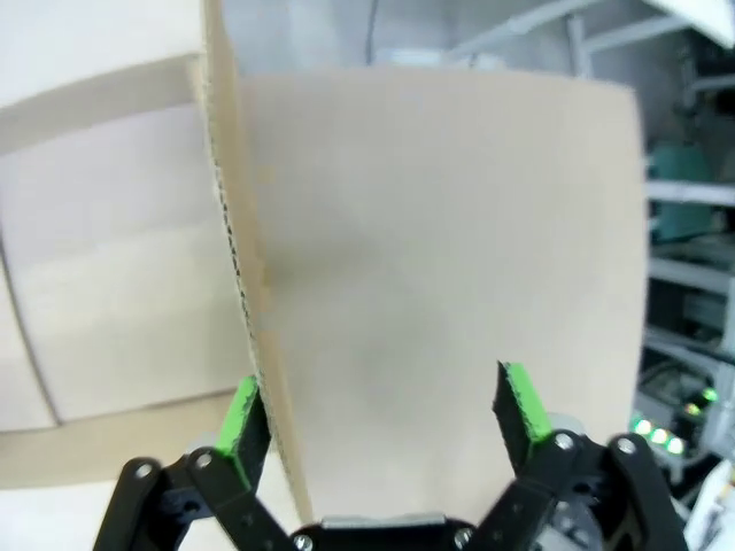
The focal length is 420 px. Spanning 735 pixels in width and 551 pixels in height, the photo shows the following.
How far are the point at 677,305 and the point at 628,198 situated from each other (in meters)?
1.533

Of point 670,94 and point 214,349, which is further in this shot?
point 670,94

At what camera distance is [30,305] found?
27.8cm

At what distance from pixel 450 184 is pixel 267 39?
1.078 meters

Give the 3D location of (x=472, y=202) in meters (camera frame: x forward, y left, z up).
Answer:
(0.385, -0.099, 0.078)

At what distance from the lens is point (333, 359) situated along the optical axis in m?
0.376

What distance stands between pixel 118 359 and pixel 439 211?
0.317 meters

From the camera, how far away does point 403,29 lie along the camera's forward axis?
1240 mm

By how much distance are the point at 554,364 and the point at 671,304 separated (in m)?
1.560

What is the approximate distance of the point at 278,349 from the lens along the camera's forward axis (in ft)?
1.178

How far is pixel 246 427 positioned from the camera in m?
0.114

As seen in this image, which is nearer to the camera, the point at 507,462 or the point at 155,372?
the point at 155,372

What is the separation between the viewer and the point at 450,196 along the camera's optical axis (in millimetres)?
378

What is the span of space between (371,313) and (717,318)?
162.5 centimetres

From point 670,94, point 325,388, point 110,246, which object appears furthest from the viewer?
point 670,94

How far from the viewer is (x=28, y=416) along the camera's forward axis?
288 millimetres

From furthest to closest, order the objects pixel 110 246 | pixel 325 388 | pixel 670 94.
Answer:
pixel 670 94
pixel 325 388
pixel 110 246

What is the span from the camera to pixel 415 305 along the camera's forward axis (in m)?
0.388

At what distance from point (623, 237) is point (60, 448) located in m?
0.646

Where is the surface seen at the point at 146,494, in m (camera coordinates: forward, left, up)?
(0.082, 0.054, -0.051)

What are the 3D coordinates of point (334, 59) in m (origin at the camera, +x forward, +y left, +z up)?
(1.202, 0.107, 0.719)

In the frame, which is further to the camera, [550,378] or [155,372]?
[550,378]

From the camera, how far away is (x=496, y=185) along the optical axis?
0.389 m
